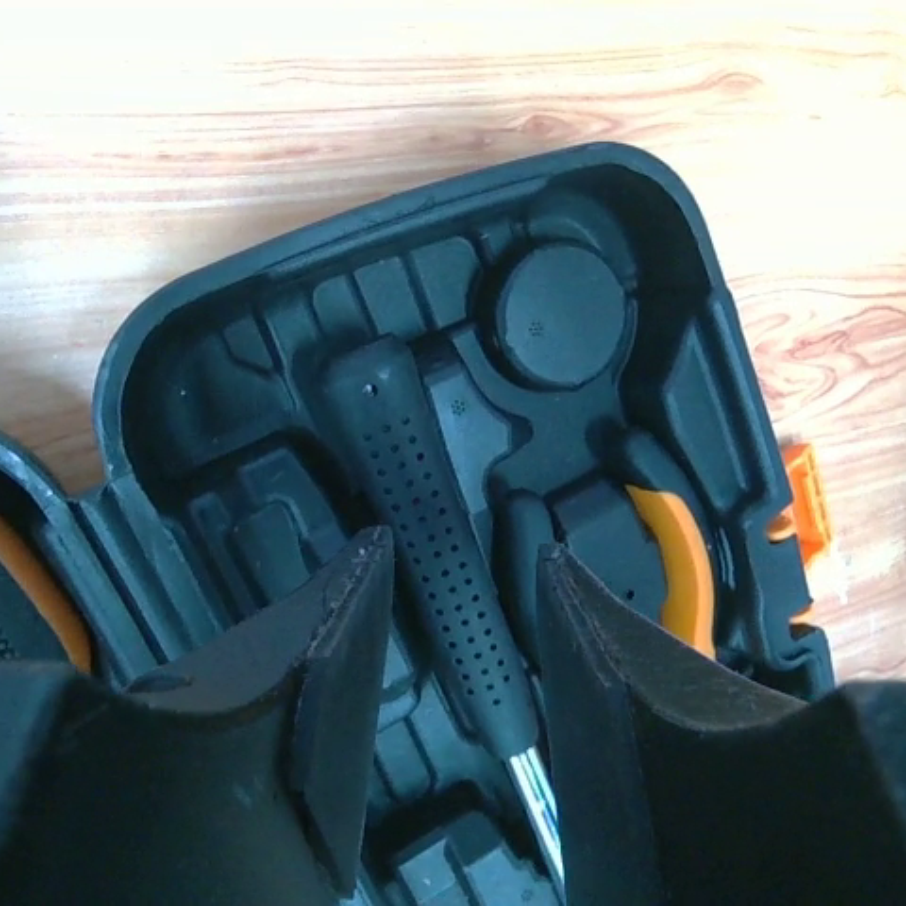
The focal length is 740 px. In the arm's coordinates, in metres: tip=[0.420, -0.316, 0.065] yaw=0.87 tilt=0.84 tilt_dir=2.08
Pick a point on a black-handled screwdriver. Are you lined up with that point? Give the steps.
Black-handled screwdriver: at (374, 395)
Where the gripper would land if it went straight down: (431, 533)
Error right in the image ≈ -0.014 m
Error up in the image ≈ 0.030 m
Image right, in the arm's axes = (cos(yaw), sin(yaw)) = (cos(0.87), sin(0.87)) = (0.645, 0.764)
Image up, in the arm's axes = (-sin(yaw), cos(yaw)) = (-0.764, 0.645)
Move = error right · image right + error up · image up = -0.014 · (0.645, 0.764) + 0.030 · (-0.764, 0.645) = (-0.032, 0.009) m
New position = tip + move = (0.420, -0.316) + (-0.032, 0.009) = (0.388, -0.307) m
Distance to move = √((-0.032)² + 0.009²) = 0.033 m
Lined up (within 0.02 m)? 0.033 ≥ 0.02, so no
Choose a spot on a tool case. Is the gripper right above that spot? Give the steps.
Tool case: at (535, 306)
Where the gripper would land if it went straight down: (431, 533)
Error right in the image ≈ 0.027 m
Error up in the image ≈ 0.052 m
Image right, in the arm's axes = (cos(yaw), sin(yaw)) = (cos(0.87), sin(0.87)) = (0.645, 0.764)
Image up, in the arm's axes = (-sin(yaw), cos(yaw)) = (-0.764, 0.645)
Move = error right · image right + error up · image up = 0.027 · (0.645, 0.764) + 0.052 · (-0.764, 0.645) = (-0.022, 0.054) m
New position = tip + move = (0.420, -0.316) + (-0.022, 0.054) = (0.398, -0.262) m
Distance to move = √((-0.022)² + 0.054²) = 0.058 m
Lined up (within 0.02 m)? 0.058 ≥ 0.02, so no
